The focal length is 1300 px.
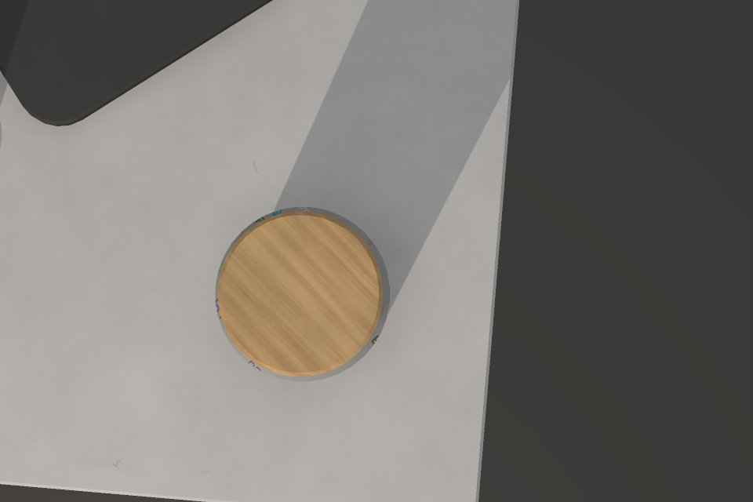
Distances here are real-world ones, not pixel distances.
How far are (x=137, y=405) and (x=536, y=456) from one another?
2.565ft

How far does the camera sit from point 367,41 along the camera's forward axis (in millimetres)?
799

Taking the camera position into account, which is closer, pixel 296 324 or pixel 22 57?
pixel 296 324

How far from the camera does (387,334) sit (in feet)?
2.60

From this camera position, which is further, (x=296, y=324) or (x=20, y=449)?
(x=20, y=449)

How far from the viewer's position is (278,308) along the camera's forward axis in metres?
0.64

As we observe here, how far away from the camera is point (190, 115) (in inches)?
31.39

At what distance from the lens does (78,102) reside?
2.584 feet

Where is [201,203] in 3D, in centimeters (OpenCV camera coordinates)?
(-10.7, -2.9, 79.5)

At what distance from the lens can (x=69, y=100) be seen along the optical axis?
78.8 cm

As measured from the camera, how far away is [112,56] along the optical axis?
0.79 metres

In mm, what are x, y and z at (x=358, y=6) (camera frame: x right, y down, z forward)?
(-11, -150, 800)

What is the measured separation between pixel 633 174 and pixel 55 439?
34.89 inches

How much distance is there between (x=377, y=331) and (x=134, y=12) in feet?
0.89

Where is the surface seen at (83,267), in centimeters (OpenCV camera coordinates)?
(-17.8, 1.0, 79.4)

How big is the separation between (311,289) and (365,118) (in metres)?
0.19

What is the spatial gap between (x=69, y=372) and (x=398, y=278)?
0.21 m

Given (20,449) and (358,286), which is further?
(20,449)

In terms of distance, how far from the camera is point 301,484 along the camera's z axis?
788mm

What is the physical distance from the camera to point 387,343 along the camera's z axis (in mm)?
791

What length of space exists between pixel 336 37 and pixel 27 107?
0.19m
